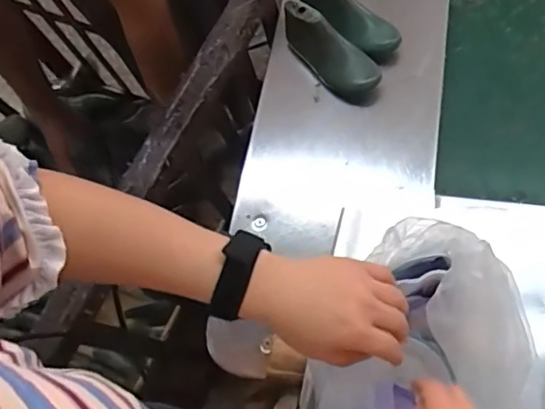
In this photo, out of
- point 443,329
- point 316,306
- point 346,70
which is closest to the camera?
point 316,306

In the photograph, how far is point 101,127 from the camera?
130.0 centimetres

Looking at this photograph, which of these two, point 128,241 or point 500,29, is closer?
point 128,241

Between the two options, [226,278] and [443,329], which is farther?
[443,329]

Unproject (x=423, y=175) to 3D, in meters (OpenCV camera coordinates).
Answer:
(0.192, -0.037, 0.625)

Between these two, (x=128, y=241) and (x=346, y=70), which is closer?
(x=128, y=241)

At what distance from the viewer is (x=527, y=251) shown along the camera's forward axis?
56.7cm

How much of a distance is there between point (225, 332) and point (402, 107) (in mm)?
363

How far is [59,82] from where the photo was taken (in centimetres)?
137.3

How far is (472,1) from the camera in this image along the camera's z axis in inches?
28.67

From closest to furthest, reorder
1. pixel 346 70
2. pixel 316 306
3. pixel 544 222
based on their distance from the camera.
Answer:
pixel 316 306
pixel 544 222
pixel 346 70

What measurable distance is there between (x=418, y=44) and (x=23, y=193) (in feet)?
1.73

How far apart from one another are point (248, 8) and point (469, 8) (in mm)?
328

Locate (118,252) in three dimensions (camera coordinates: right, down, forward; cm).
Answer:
(-10.3, 3.3, 37.6)

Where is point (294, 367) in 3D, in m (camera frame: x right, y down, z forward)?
(0.027, 0.175, 0.559)

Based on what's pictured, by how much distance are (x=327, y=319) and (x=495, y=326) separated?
0.16 metres

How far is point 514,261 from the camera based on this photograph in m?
0.57

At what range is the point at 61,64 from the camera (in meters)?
1.40

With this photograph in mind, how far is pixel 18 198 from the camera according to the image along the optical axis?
35.6 centimetres

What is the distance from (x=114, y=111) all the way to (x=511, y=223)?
1.03 meters

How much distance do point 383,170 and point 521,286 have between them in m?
0.22

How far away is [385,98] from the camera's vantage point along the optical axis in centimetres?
67.9

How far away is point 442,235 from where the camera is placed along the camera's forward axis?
1.548 feet
